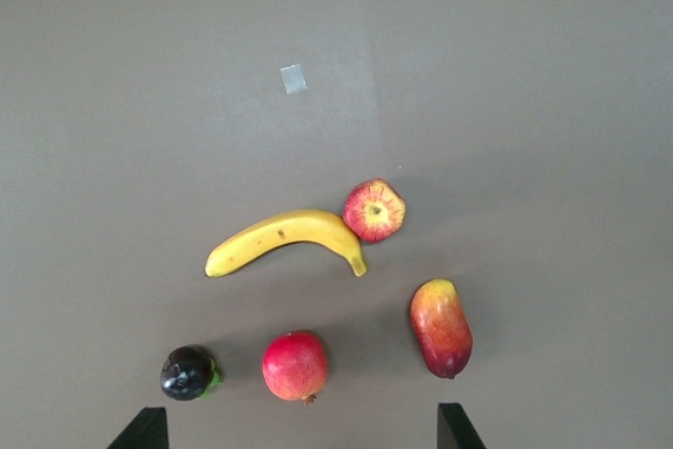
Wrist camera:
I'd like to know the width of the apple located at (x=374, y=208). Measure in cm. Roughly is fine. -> 7 cm
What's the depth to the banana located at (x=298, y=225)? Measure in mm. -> 518 mm
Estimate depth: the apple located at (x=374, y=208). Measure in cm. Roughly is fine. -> 49 cm
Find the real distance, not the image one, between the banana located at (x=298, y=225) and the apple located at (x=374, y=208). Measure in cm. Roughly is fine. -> 9 cm
